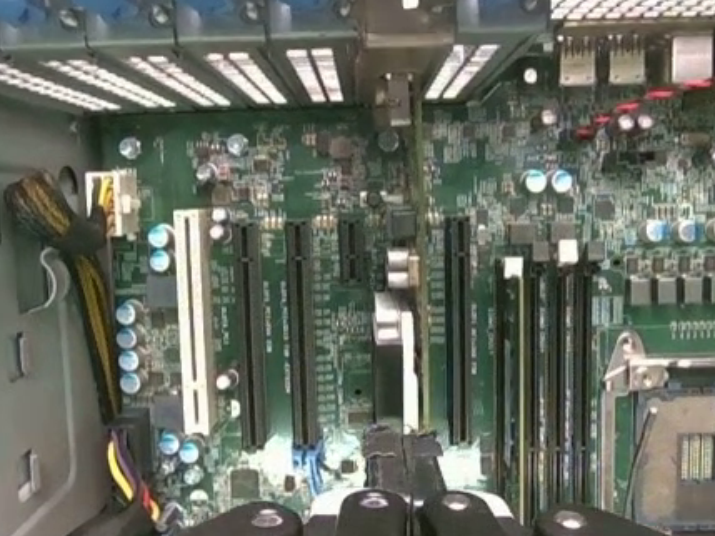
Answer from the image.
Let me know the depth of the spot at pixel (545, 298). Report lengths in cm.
Its depth is about 25.4 centimeters.
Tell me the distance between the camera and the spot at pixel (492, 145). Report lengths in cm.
Approximately 25.3 centimeters.
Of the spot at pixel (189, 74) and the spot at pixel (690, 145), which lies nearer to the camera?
The nearer one is the spot at pixel (189, 74).
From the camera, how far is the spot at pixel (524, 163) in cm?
The camera is 25.3 centimeters from the spot at pixel (524, 163).
